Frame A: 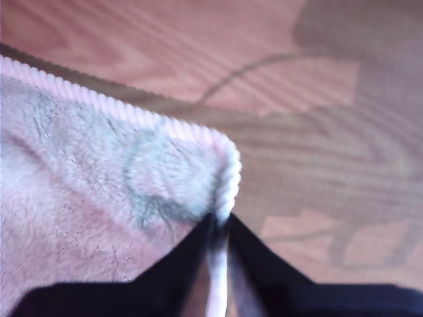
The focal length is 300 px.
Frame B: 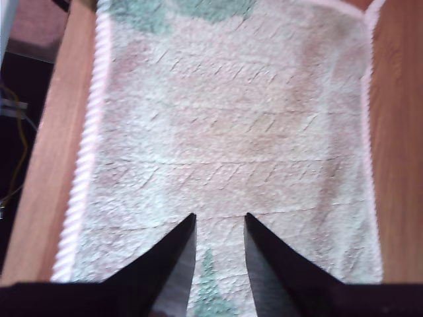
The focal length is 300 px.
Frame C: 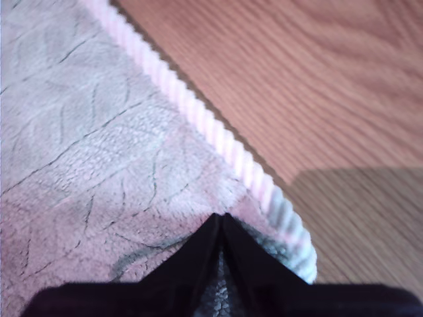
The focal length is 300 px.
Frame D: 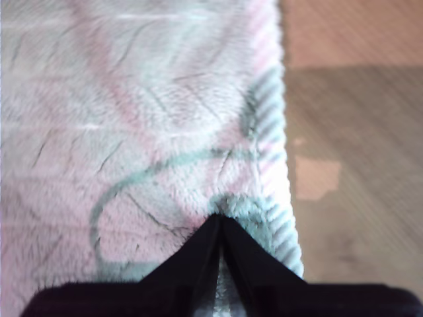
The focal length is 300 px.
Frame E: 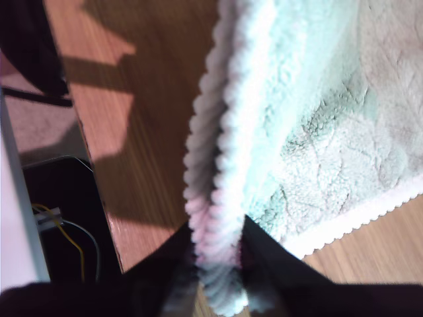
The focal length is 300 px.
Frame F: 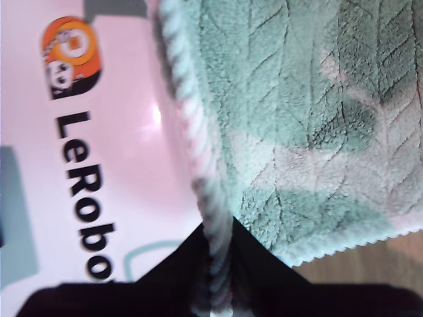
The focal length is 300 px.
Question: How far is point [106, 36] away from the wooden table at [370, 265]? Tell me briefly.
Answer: About 0.208 m.

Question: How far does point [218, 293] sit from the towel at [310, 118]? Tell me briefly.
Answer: I get 0.105 m.

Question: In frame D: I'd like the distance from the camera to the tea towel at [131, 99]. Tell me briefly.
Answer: About 0.126 m from the camera.

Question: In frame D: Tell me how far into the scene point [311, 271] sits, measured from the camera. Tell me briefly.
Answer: I'd estimate 0.132 m.

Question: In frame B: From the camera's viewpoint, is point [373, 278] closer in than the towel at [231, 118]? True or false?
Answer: false

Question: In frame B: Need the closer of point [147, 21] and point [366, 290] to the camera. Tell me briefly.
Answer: Point [366, 290] is closer.

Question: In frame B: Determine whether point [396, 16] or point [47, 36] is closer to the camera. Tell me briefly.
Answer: Point [396, 16], I think.

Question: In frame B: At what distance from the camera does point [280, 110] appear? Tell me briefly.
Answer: Maybe 0.262 m.

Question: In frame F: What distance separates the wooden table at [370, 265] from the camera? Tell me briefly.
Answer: Around 0.175 m.

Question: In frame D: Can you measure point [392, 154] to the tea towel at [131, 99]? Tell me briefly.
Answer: Around 0.108 m, point to point.

